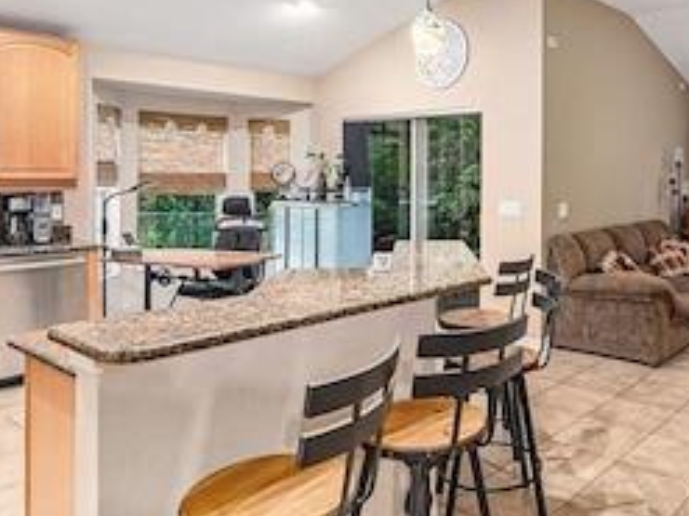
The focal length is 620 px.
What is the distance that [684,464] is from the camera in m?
2.94

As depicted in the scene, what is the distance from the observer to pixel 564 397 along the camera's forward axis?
12.9 feet

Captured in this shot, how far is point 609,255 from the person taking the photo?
497 cm

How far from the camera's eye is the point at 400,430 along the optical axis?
6.82 ft

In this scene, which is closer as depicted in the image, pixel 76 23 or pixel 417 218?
pixel 76 23

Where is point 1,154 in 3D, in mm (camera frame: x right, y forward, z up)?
(-2182, 4944, 768)

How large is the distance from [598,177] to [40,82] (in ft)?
14.3

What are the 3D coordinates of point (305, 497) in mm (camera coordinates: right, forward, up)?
(-53, 1688, -569)

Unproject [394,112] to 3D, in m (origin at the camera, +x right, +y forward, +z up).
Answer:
(0.54, 5.79, 1.38)

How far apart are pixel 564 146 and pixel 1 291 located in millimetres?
4051

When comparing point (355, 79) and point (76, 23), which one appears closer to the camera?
point (76, 23)

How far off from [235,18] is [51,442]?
4.02 metres

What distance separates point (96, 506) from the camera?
5.82ft

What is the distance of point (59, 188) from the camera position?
16.9 feet

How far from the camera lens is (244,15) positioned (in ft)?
17.2

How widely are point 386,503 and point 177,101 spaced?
202 inches

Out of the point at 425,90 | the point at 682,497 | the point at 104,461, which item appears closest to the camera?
the point at 104,461

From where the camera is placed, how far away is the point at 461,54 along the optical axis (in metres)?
5.02

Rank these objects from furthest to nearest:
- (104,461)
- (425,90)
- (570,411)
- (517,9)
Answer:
(425,90), (517,9), (570,411), (104,461)

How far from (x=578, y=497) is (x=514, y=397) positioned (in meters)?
0.53

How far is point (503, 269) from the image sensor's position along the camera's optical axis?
3160 mm

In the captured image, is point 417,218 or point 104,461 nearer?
point 104,461

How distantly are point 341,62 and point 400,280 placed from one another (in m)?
4.33
